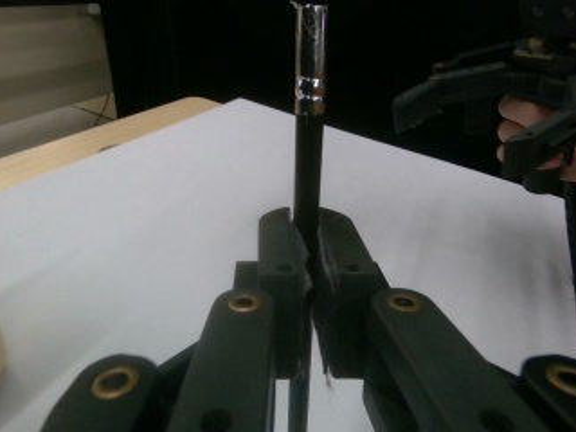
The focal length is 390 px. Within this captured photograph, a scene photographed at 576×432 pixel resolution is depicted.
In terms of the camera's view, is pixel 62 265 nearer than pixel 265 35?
Yes

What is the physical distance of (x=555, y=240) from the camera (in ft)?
1.405

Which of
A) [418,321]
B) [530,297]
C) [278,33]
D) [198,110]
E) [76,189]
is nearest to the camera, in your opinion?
[418,321]

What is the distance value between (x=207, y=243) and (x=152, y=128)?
300 mm

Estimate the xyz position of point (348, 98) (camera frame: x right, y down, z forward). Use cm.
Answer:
(17.0, -33.7, 112.5)

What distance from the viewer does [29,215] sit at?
335mm

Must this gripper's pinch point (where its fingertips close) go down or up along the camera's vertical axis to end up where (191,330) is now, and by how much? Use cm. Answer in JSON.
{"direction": "down", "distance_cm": 7.1}

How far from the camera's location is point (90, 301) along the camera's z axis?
0.270 m

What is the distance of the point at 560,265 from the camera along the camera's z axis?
0.390m

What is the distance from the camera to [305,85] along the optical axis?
8.7cm

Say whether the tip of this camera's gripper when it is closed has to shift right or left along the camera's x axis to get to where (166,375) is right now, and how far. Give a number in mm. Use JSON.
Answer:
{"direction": "left", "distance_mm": 23}

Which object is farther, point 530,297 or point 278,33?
point 278,33

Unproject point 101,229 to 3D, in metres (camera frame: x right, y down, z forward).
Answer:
(-0.165, 0.012, 0.335)

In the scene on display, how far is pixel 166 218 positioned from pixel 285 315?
0.307 metres

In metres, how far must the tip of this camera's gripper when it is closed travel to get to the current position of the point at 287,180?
0.342

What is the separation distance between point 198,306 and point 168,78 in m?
1.360

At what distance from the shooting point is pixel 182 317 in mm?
271

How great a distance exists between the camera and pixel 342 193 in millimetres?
447

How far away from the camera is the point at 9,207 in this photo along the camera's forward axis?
0.340 meters

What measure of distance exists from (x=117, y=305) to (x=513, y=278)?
338 mm

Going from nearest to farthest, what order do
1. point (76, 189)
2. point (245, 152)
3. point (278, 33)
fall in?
point (76, 189) → point (245, 152) → point (278, 33)

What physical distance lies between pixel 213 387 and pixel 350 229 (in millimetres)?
56

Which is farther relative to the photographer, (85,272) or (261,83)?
(261,83)

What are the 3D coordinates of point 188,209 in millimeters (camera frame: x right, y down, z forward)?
(-98, -6, 378)

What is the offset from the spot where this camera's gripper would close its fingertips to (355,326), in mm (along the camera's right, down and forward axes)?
(11, 15, -35)

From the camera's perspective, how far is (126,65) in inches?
51.33

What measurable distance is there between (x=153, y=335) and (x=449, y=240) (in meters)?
0.294
